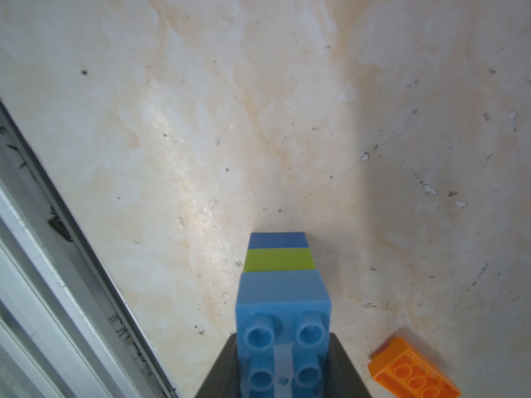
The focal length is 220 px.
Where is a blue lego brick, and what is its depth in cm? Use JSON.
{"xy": [261, 239], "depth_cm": 11.8}
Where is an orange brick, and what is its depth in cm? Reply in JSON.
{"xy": [400, 369], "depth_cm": 15.6}
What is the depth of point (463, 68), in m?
0.11
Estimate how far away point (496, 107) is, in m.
0.12
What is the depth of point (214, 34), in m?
0.10
